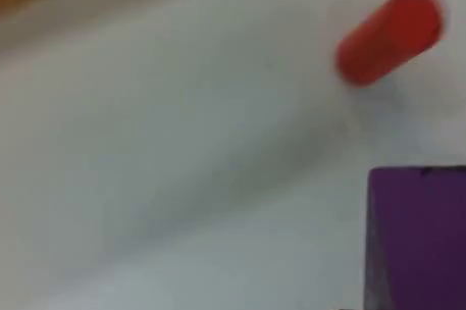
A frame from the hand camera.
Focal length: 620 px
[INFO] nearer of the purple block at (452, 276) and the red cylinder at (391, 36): purple block
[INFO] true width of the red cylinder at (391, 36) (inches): 1.1
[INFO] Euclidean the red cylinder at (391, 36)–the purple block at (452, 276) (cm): 19.3
